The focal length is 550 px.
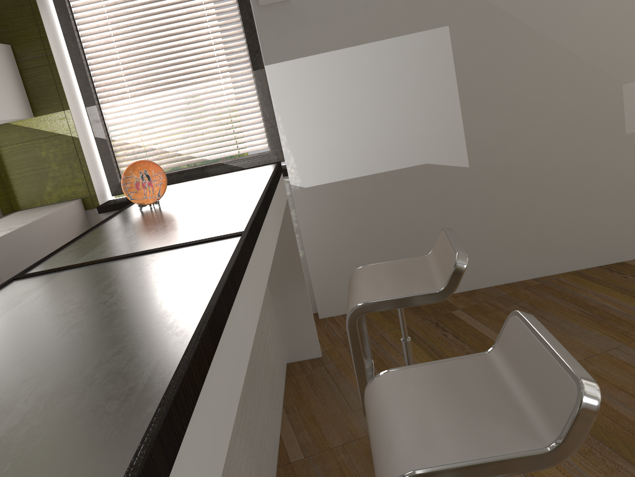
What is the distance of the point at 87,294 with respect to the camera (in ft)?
3.93

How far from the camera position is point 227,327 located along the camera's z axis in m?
1.04

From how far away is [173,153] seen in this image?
3685 mm

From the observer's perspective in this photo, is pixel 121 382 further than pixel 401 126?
No

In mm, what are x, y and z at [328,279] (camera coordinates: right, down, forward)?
(75, 265, 3594)

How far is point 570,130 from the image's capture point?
3.35 meters

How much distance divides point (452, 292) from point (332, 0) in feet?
6.79

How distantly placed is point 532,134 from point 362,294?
2.01 m

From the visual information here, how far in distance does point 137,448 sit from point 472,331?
2.72 metres

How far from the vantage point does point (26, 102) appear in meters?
3.35

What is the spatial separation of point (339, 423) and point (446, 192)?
1635mm

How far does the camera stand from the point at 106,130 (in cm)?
364

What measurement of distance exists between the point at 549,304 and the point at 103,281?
2.69 meters

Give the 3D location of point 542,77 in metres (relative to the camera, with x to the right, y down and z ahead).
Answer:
(1.34, -0.96, 3.27)

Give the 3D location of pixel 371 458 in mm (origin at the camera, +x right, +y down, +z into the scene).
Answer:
(219, 886, 2224)

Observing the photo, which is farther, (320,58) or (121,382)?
(320,58)

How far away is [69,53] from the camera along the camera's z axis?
3470mm

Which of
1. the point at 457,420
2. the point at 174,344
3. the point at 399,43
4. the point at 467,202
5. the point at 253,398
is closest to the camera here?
the point at 174,344

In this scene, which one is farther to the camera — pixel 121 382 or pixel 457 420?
pixel 457 420

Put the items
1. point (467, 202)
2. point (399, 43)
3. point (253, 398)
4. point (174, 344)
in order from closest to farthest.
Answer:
point (174, 344)
point (253, 398)
point (399, 43)
point (467, 202)

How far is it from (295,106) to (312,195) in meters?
0.55

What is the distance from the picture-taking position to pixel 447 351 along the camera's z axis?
2.92 m

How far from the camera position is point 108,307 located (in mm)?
1084
